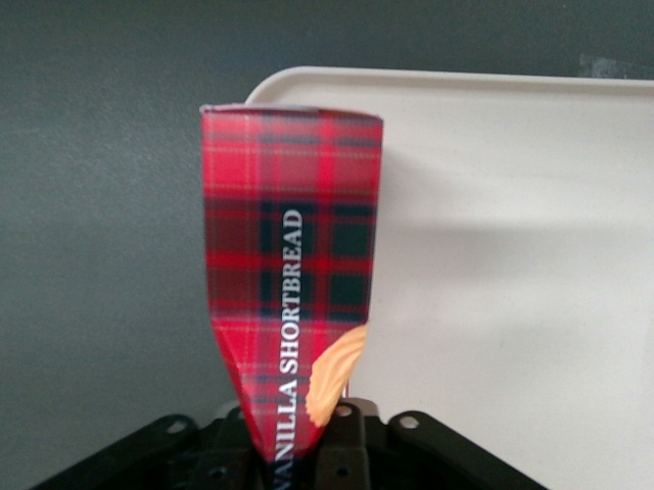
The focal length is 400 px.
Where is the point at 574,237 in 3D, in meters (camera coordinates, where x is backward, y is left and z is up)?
(-0.228, -0.142, 0.008)

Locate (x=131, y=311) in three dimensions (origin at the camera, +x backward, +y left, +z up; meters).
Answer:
(-0.216, 0.109, -0.034)

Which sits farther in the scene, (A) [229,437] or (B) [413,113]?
(B) [413,113]

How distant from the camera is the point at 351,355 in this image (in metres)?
0.090

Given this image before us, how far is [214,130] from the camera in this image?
0.078 m

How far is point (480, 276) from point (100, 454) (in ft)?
0.645

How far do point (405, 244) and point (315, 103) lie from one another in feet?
0.295

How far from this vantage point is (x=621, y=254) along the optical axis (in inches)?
9.14

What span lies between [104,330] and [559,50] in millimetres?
292

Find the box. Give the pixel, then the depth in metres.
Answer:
(291,246), 0.083 metres

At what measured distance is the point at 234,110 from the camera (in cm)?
7.7

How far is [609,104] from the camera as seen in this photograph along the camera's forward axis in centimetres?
21.9

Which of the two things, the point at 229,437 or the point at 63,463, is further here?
the point at 63,463

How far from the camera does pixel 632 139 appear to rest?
223mm

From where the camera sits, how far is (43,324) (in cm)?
21.4

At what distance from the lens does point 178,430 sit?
0.349ft

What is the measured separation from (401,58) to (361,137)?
15.5cm

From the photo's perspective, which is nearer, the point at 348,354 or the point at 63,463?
the point at 348,354
